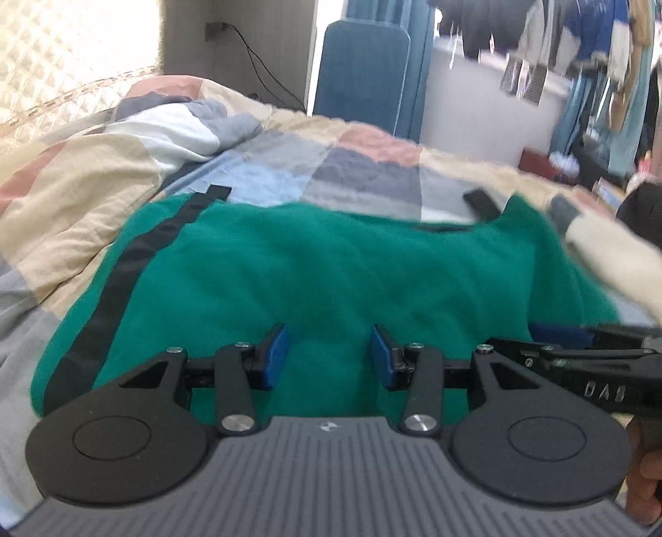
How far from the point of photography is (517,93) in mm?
1555

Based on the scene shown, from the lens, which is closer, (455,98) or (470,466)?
(470,466)

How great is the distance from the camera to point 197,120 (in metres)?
0.482

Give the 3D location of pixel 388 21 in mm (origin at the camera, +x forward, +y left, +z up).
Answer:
(1707, -408, 1757)

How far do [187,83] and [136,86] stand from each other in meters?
0.141

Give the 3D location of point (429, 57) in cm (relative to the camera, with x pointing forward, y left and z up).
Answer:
(182.0, -71.3, 151.3)

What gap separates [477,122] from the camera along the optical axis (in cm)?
211.9

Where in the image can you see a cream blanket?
(612, 248)

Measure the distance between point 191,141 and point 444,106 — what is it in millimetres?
2237

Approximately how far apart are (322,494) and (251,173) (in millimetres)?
534

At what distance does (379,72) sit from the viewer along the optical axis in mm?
1200

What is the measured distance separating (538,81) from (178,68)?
1964mm

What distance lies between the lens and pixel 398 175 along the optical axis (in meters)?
0.583

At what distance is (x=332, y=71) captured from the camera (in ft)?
4.094

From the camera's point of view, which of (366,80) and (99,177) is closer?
(99,177)

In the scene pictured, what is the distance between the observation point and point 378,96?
4.130 ft

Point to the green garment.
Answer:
(331, 268)

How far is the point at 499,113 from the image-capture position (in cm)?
202.8
